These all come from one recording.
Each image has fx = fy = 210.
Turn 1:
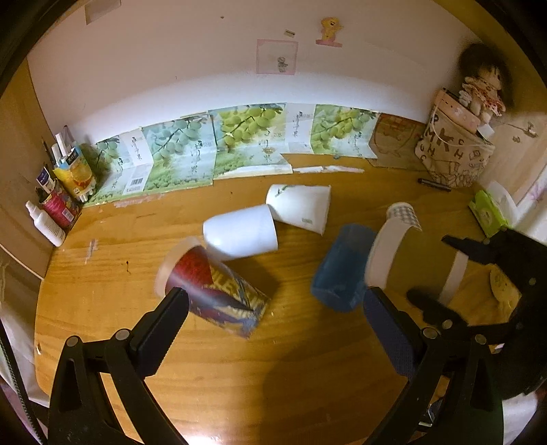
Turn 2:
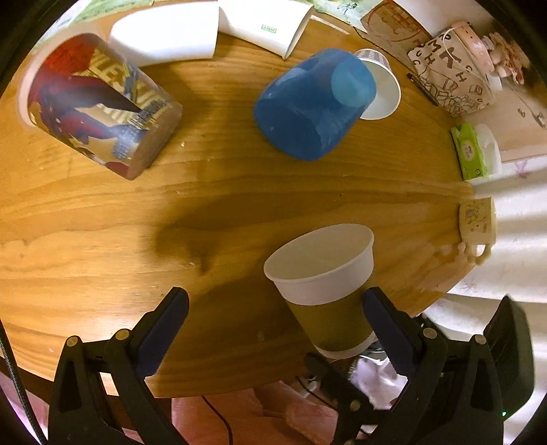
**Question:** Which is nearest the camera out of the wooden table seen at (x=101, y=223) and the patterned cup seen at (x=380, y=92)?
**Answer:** Looking at the wooden table seen at (x=101, y=223) and the patterned cup seen at (x=380, y=92), what sits nearer the lens is the wooden table.

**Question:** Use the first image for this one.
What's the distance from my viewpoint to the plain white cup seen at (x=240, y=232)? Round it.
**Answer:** The plain white cup seen at (x=240, y=232) sits 26 centimetres from the camera.

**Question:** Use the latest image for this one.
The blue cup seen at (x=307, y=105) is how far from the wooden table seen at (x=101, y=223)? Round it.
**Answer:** The vector from the wooden table seen at (x=101, y=223) to the blue cup seen at (x=307, y=105) has a length of 16 centimetres.

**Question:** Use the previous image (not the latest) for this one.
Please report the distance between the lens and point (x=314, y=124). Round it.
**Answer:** Measured from the camera, point (x=314, y=124) is 41 centimetres away.

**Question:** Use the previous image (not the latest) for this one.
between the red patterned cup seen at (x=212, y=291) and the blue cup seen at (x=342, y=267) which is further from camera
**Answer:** Checking the red patterned cup seen at (x=212, y=291) against the blue cup seen at (x=342, y=267), the farther from the camera turns out to be the blue cup.

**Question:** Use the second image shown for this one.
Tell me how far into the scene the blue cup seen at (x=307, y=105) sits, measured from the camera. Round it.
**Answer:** The depth of the blue cup seen at (x=307, y=105) is 12 centimetres.

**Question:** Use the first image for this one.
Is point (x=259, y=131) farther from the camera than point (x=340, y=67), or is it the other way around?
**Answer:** Out of point (x=259, y=131) and point (x=340, y=67), the one further from the camera is point (x=259, y=131).

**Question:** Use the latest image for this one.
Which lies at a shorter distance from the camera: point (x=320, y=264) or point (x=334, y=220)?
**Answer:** Of point (x=334, y=220) and point (x=320, y=264), the one nearer the lens is point (x=320, y=264).

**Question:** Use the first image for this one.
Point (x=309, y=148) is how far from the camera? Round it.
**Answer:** In camera coordinates, point (x=309, y=148) has a depth of 44 centimetres.

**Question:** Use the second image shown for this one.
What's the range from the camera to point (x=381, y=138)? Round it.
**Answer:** The scene depth at point (x=381, y=138) is 21 centimetres.

